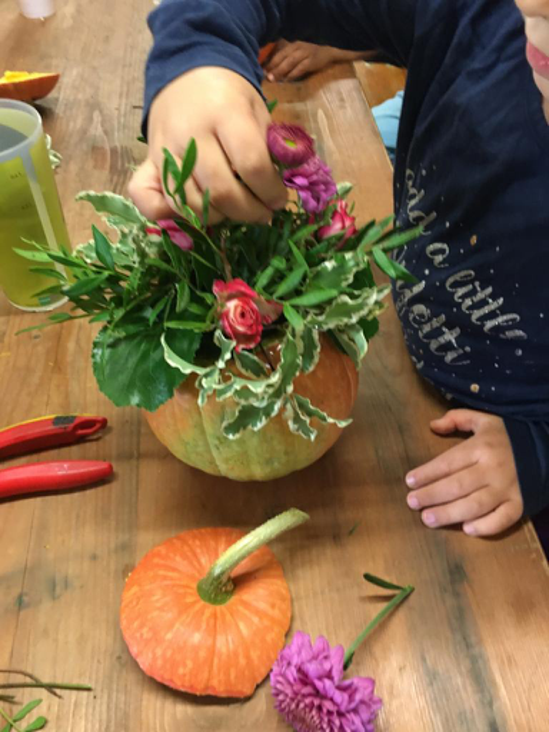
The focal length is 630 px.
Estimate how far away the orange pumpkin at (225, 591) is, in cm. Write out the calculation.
Edges: (213, 527), (213, 697)
Actual span ≈ 11.9 cm
Apparent span = 697 − 527 = 170 px
Distance from the camera = focal length × actual span ÷ apparent span = 630 × 11.9 ÷ 170 = 44.1 cm
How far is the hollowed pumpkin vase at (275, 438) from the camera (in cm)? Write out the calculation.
Edges: (154, 436), (358, 373)
Actual span ≈ 16.2 cm
Apparent span = √((358 − 154)² + (436 − 373)²) = 214 px
Distance from the camera = focal length × actual span ÷ apparent span = 630 × 16.2 ÷ 214 = 47.7 cm
